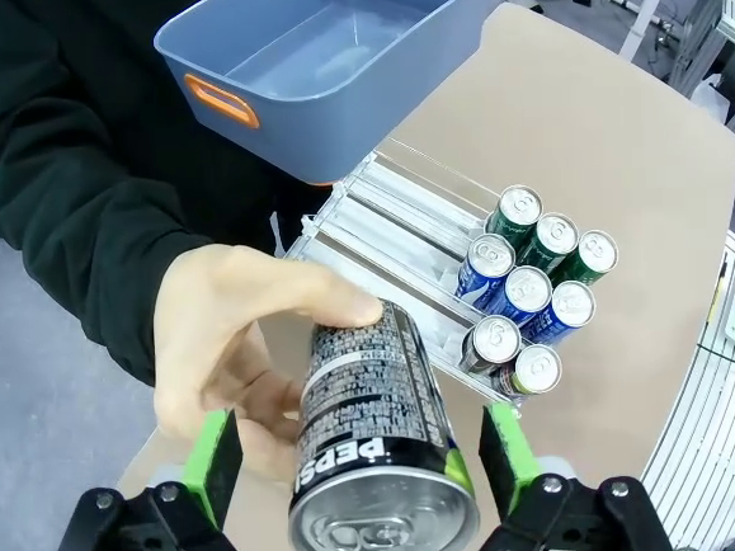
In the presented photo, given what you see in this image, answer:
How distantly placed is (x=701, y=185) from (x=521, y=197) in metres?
0.463

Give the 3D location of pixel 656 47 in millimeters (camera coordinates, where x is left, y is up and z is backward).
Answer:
(-1629, 1271, -1970)

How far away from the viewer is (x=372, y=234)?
642 mm

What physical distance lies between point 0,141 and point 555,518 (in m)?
0.436

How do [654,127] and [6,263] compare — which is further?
[6,263]

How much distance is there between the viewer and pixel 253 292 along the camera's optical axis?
0.178 meters

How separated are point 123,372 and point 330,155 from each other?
1.518 m

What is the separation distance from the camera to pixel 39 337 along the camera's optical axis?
1.523m

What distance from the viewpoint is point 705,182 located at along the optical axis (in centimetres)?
66.5

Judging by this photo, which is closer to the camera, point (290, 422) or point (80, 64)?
point (290, 422)

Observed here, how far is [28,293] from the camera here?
5.227 ft

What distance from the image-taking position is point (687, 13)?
207.6cm

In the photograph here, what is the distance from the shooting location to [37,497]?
1.288 metres

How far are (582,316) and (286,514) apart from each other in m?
0.430

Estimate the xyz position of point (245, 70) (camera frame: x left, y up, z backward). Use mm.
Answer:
(118, 199, -403)

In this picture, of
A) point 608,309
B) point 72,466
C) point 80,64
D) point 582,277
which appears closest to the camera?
point 80,64

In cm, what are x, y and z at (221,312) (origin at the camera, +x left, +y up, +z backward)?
(6.0, -1.5, -18.1)

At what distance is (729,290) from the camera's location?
73.1cm

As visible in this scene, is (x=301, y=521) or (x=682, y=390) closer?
(x=301, y=521)

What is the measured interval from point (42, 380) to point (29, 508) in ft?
1.762

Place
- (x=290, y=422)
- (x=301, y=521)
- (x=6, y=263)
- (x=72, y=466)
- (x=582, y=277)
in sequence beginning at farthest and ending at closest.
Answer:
(x=6, y=263)
(x=72, y=466)
(x=582, y=277)
(x=290, y=422)
(x=301, y=521)

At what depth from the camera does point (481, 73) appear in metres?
0.748

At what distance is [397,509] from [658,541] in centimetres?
6.7
